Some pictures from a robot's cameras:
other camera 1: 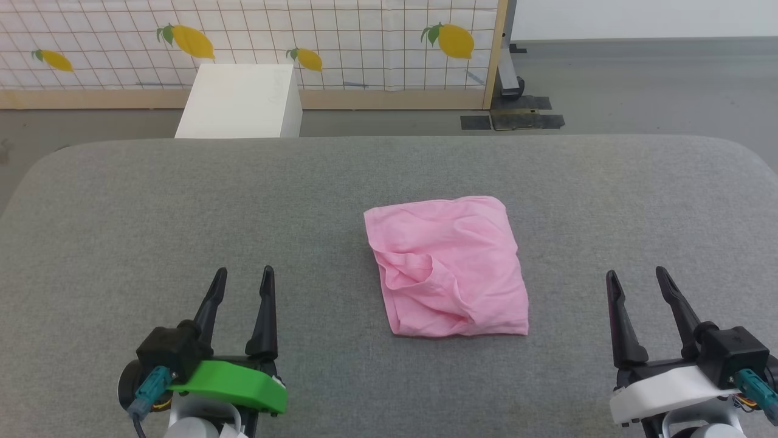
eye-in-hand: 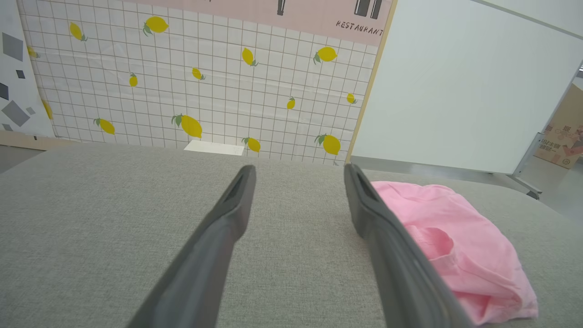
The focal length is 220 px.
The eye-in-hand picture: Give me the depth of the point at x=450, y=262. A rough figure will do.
Roughly 21 cm.
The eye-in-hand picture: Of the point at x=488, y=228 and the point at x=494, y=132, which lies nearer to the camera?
The point at x=488, y=228.
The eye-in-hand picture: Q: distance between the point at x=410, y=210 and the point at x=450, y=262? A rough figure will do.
Roughly 7 cm.
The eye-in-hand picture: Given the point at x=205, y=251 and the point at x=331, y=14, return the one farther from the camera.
The point at x=331, y=14.
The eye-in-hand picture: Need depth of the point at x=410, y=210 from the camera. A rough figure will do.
Roughly 26 cm.
